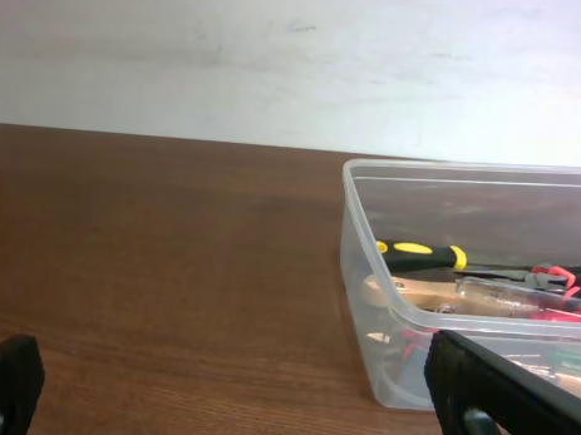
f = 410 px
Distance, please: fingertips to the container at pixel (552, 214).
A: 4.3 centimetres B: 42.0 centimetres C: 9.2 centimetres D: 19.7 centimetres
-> B: 42.0 centimetres
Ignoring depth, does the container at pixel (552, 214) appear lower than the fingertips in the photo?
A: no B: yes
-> A: no
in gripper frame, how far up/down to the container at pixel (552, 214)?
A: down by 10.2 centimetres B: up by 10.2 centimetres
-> A: down by 10.2 centimetres
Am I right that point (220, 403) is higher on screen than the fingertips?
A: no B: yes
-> A: no
